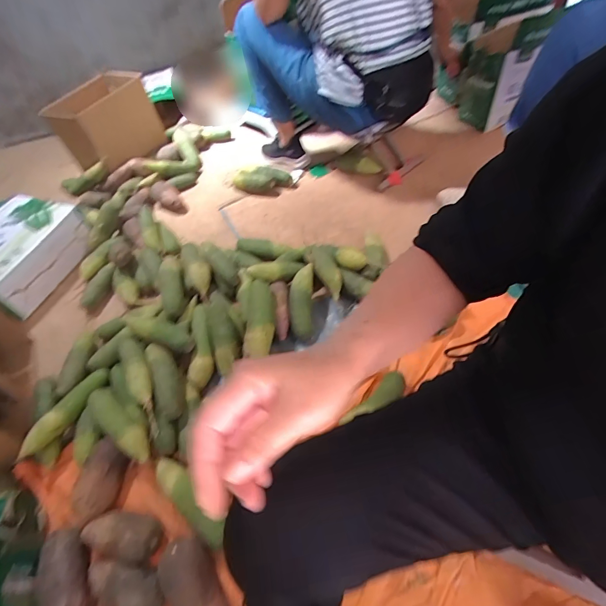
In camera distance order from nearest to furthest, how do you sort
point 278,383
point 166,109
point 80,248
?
point 278,383 < point 80,248 < point 166,109

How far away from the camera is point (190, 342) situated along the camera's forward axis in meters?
0.839

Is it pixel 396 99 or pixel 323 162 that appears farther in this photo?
pixel 323 162

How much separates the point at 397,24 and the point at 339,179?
1.657ft

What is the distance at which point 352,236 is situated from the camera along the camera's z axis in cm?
114.0

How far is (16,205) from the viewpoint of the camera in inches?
48.02

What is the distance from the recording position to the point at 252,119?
1.587 metres

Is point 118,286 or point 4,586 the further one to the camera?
point 118,286

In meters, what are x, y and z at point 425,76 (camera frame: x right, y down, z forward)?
(0.357, -0.661, 1.063)

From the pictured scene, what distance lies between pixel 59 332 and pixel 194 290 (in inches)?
18.14

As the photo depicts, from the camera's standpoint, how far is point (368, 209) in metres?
1.179

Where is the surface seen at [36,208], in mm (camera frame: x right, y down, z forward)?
(-862, -307, 1178)

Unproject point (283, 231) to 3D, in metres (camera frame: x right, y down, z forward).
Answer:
(-0.064, -0.231, 1.175)

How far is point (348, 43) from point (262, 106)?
58.6cm

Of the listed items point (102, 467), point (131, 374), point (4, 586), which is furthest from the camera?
point (131, 374)

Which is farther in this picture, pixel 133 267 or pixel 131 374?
pixel 133 267

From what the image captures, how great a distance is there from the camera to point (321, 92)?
1007 millimetres

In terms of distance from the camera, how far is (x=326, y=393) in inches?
9.44

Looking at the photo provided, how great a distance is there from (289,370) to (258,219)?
1054 millimetres

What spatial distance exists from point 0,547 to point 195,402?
38.0 cm

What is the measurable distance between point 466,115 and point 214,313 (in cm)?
123.4

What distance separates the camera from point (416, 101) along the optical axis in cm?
110.2

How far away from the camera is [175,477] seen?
70.0 centimetres
